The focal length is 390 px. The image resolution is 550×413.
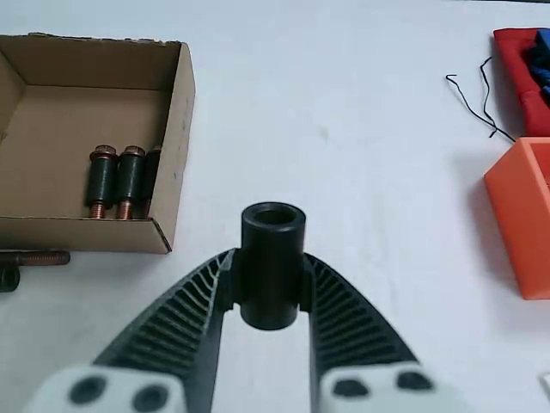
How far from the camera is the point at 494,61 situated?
39.4cm

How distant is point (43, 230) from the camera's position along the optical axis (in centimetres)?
24.0

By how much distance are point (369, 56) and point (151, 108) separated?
8.66 inches

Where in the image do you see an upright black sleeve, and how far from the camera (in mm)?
[272, 259], 122 mm

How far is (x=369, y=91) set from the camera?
36.8 cm

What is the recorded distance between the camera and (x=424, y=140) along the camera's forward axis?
34.0 centimetres

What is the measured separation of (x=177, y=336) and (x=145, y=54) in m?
0.270

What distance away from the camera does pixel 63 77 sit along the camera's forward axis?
1.067ft

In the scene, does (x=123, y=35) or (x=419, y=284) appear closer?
(x=419, y=284)

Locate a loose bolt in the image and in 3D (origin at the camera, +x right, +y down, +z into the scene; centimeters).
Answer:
[34, 256], at (-16.4, 3.3, 25.7)

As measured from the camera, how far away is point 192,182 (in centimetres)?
30.0

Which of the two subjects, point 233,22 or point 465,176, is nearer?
point 465,176

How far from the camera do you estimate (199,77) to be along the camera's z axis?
0.357 meters

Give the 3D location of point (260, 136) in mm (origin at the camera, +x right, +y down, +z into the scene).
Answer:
(-18, -59, 327)

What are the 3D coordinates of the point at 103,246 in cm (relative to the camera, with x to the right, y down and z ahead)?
(-11.9, 2.6, 25.9)

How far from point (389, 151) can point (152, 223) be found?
0.204 m

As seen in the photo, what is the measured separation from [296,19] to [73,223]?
311mm

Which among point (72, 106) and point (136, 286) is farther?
point (72, 106)

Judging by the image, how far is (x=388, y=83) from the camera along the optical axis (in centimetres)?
37.5
